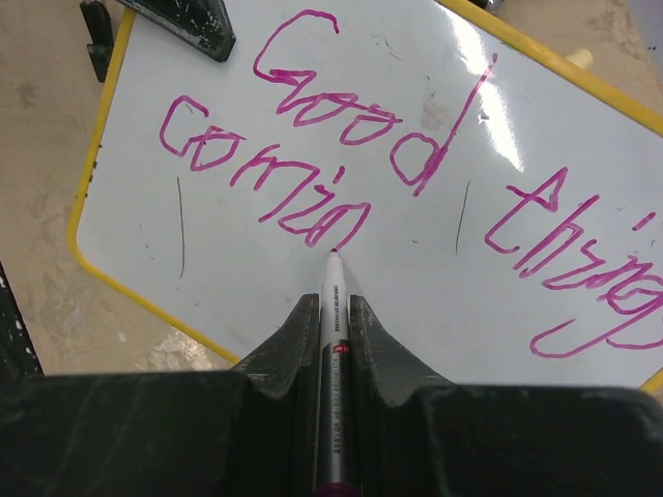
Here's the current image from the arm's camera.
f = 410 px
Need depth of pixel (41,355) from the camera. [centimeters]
about 35.2 cm
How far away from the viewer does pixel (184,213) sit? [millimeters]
about 207 mm
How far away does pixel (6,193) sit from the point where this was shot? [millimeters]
about 359 mm
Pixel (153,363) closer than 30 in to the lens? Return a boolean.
true
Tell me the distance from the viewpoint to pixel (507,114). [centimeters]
about 16.4 cm
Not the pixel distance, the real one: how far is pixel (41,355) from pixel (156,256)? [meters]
about 0.228 m
